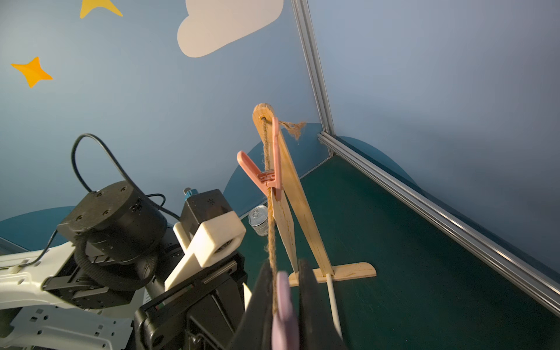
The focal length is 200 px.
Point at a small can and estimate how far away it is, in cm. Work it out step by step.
Position in the image: (259, 213)
Endpoints: (258, 206), (258, 234)
Apparent span = 234 - 206 = 28 px
Actual span ≈ 8.6 cm
Distance = focal length · actual span / apparent span = 200 · 8.6 / 28 = 61.4 cm
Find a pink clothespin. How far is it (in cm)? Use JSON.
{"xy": [267, 179], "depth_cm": 17.1}
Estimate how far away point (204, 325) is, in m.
0.150
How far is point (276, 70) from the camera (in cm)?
60.6
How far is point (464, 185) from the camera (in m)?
0.409
